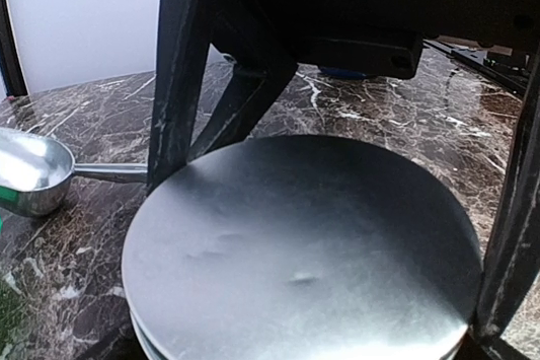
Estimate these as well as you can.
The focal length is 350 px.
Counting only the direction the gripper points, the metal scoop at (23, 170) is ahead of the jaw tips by 9.8cm.
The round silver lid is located 4.0cm from the end effector's fingertips.
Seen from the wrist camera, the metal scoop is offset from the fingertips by 17.7cm to the left.
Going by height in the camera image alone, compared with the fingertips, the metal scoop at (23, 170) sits higher.
